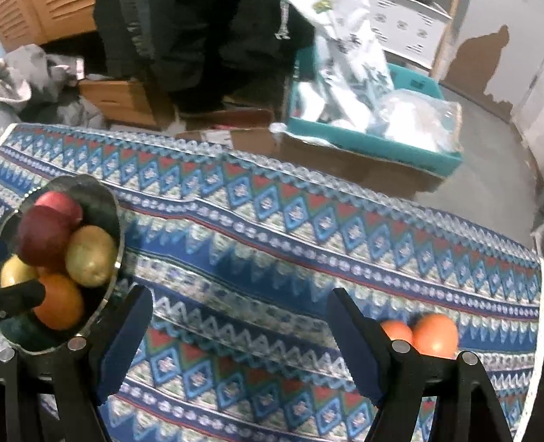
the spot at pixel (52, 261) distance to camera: 21.0 centimetres
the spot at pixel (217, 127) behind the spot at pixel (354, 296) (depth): 42.7 centimetres
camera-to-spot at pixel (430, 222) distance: 30.4 centimetres
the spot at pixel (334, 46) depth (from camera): 37.9 centimetres
